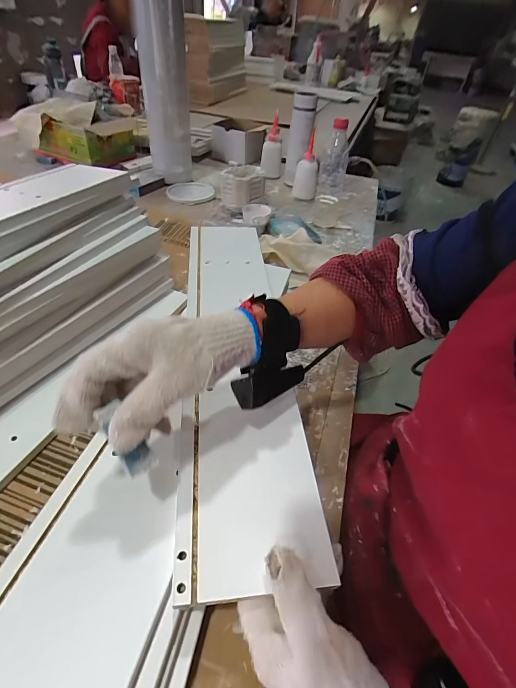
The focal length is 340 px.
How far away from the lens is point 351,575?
307 millimetres

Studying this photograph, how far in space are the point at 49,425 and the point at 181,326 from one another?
0.259 metres

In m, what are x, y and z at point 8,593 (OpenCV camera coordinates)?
(-0.174, 0.174, 0.239)

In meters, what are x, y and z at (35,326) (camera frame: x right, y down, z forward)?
(-0.258, -0.020, 0.397)

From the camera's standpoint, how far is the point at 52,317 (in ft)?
1.353

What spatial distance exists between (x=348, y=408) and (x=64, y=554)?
0.341m

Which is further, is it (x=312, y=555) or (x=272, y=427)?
(x=272, y=427)

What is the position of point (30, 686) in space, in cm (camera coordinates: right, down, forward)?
(-13.9, 20.9, 20.9)

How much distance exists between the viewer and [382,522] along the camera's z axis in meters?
0.298

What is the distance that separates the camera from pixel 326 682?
0.201 m

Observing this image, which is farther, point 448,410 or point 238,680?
point 238,680

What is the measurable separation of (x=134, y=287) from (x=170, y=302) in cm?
6.8

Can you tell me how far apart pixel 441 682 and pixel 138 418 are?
283 millimetres

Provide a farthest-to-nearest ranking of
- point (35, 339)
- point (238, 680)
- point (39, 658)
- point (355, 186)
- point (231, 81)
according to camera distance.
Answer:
point (231, 81) > point (355, 186) > point (35, 339) > point (238, 680) > point (39, 658)

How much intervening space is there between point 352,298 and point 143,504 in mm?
257

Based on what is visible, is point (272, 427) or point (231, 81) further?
point (231, 81)

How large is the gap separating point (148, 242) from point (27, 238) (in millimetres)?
157

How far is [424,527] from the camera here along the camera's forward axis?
217 millimetres

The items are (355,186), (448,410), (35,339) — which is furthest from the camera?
(355,186)

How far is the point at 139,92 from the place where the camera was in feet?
4.670

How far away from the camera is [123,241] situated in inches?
18.90

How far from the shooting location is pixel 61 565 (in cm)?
25.2

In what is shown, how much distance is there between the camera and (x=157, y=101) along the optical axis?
0.826 metres
